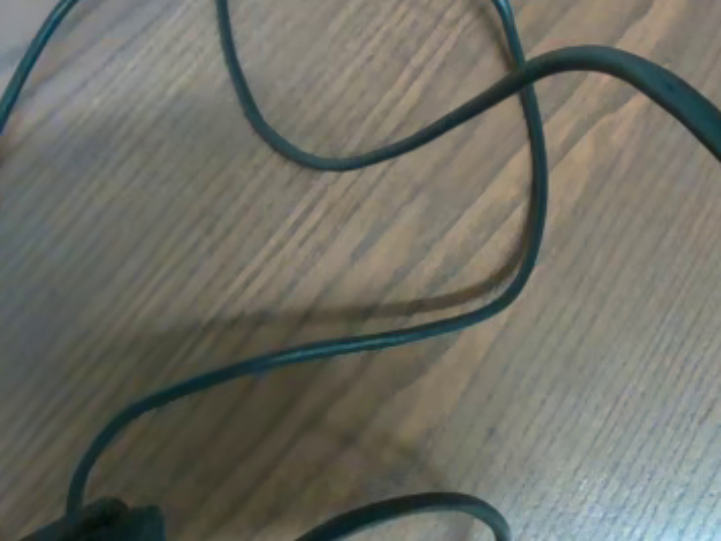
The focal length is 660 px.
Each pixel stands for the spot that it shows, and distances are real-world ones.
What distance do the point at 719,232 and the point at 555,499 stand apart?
11.6cm

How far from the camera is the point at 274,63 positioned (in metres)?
0.280

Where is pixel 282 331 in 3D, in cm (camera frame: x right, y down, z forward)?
(-2.7, 2.2, 24.3)

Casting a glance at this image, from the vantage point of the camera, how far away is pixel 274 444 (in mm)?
231

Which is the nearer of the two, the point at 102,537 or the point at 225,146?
the point at 102,537

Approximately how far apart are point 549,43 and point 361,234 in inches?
4.38

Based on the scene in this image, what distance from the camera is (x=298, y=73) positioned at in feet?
0.910

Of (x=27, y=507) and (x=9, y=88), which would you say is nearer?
(x=27, y=507)

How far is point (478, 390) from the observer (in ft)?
0.740

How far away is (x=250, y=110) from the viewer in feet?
0.899

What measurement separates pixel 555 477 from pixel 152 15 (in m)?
0.246

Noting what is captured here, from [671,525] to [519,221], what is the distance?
11.9cm

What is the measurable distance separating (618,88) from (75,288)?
22.2 cm

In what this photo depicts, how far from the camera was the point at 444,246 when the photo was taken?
0.802 feet

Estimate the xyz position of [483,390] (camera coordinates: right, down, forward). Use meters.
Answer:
(0.043, 0.042, 0.225)

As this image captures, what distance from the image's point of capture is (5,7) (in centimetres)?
30.7

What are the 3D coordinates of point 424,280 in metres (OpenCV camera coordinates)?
(0.024, 0.004, 0.241)

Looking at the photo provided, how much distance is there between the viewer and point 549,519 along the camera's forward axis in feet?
0.683

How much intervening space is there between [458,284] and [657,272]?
7.3 cm

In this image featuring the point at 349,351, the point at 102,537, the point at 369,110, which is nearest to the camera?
the point at 102,537

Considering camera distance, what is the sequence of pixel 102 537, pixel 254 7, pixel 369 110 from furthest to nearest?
pixel 254 7 → pixel 369 110 → pixel 102 537

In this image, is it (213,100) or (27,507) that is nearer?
(27,507)

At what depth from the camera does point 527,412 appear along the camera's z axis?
0.220 meters
